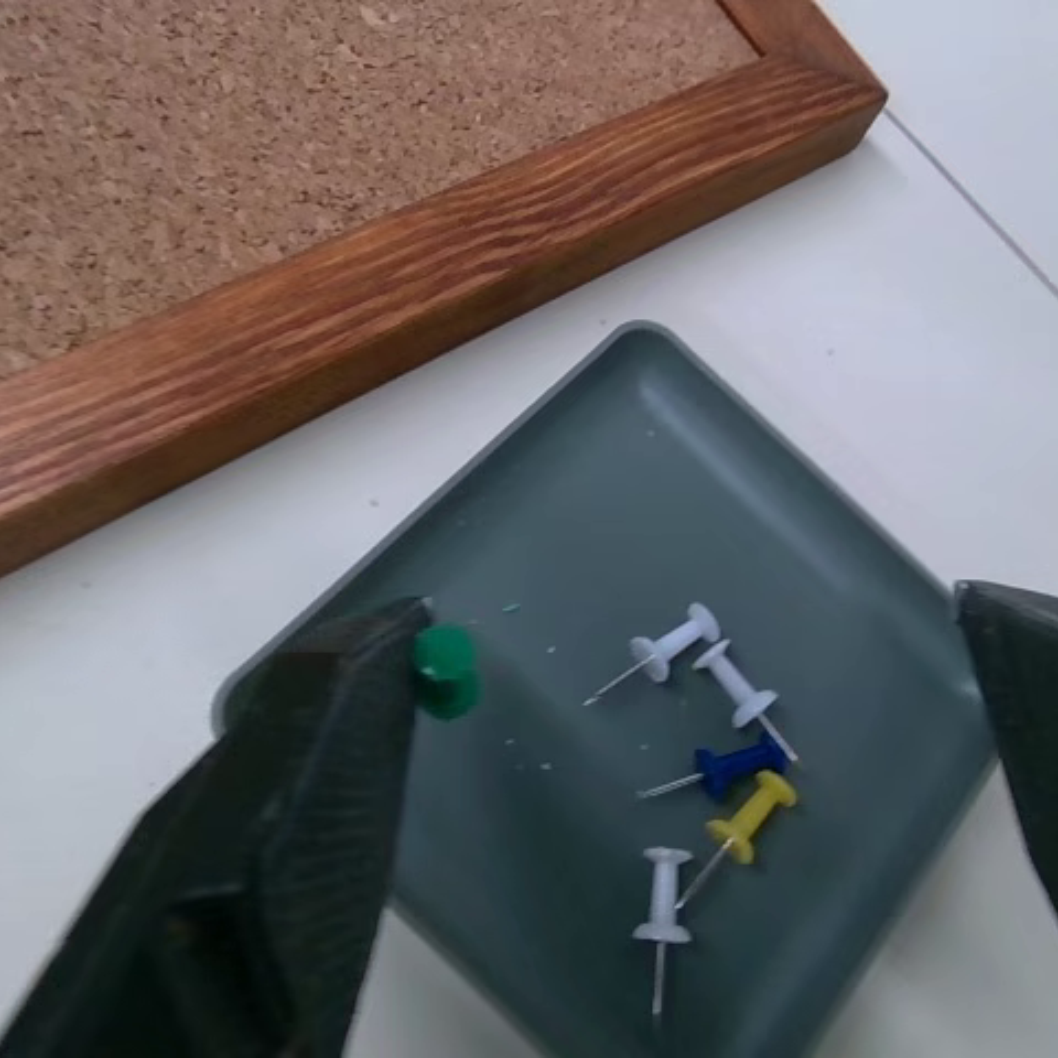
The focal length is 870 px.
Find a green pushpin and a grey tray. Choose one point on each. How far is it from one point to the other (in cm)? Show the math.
Green pushpin: at (441, 651), depth ≈ 9.8 cm
Grey tray: at (638, 497), depth ≈ 15.0 cm
Gap across the image ≈ 3.0 cm
Depth gap = 15.0 - 9.8 = 5.2 cm
Straight-line distance = √(gap across the image² + depth gap²) = √(3.0² + 5.2²) = 6.0 cm
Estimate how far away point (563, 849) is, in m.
0.13
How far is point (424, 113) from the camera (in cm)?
15.2
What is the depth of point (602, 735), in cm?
13.7
